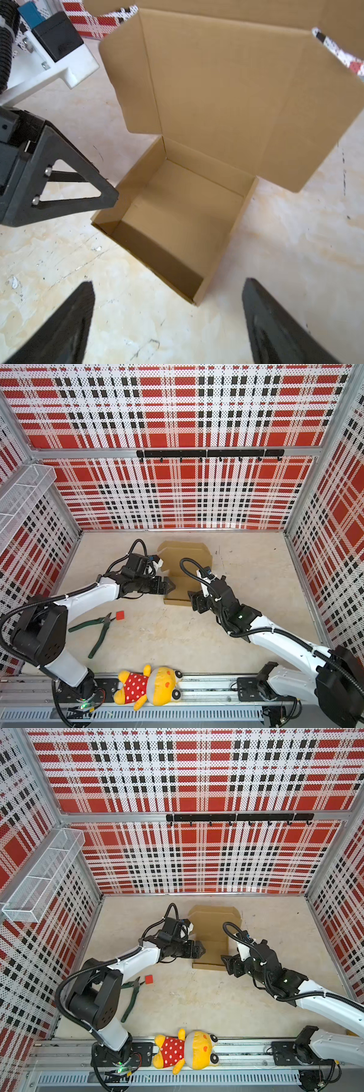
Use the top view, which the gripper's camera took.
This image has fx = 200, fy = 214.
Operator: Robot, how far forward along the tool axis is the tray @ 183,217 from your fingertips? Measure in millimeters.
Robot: around 175 mm
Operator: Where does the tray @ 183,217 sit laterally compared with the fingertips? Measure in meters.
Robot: 0.028 m right
